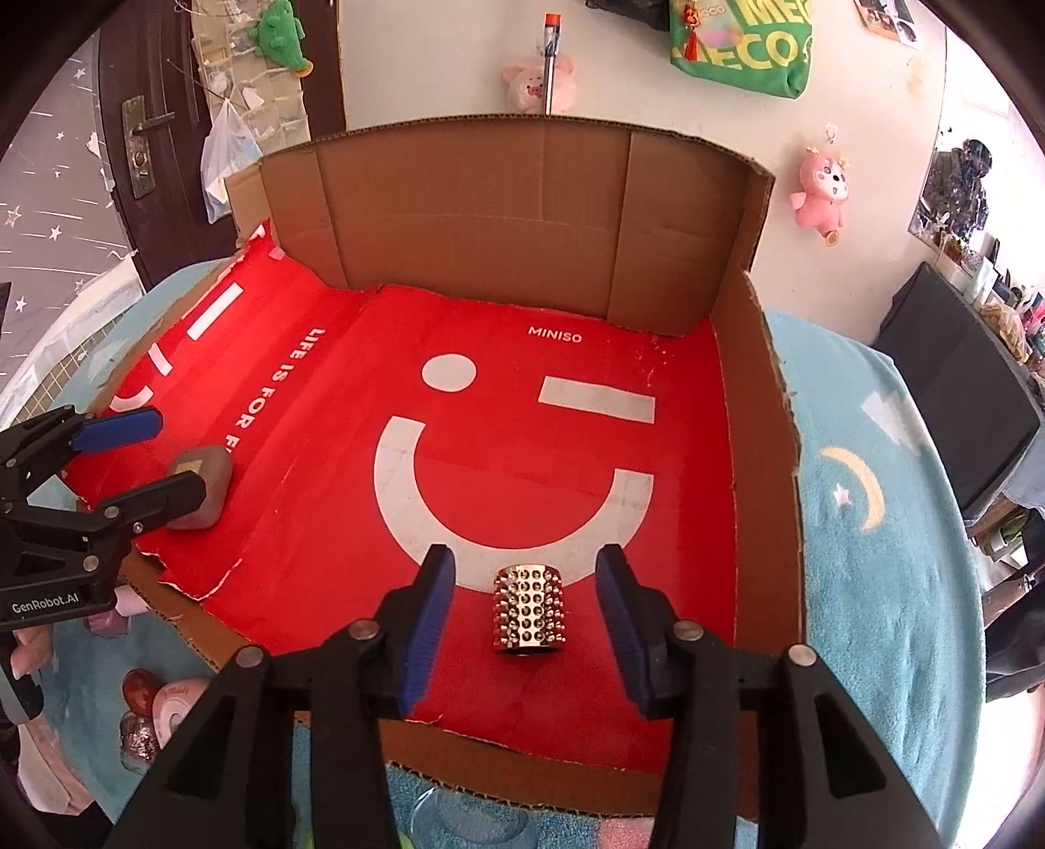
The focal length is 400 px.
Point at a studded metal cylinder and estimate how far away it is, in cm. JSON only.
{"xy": [531, 609], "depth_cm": 12.8}
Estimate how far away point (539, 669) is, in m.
0.136
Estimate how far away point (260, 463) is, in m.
0.186
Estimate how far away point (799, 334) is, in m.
0.293
